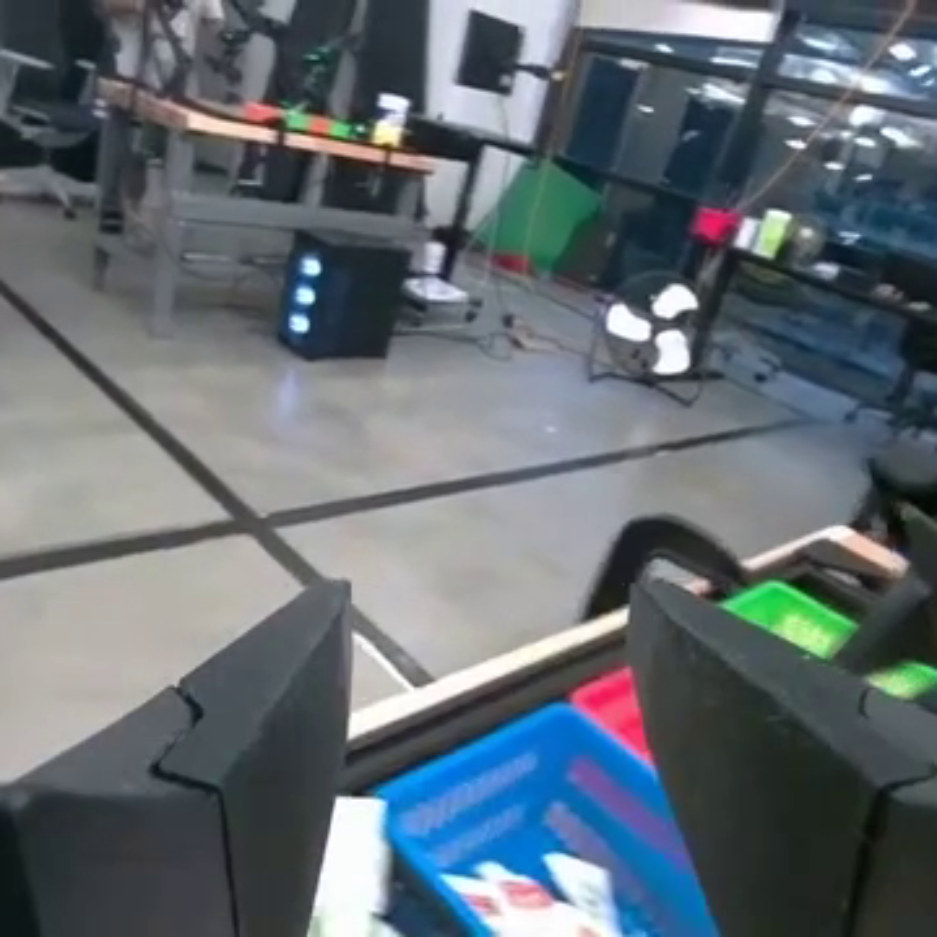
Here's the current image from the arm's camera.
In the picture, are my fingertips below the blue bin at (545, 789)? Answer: no
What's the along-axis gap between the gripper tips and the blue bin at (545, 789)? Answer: approx. 19.3 centimeters
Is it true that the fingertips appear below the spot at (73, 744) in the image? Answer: no
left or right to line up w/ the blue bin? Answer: right
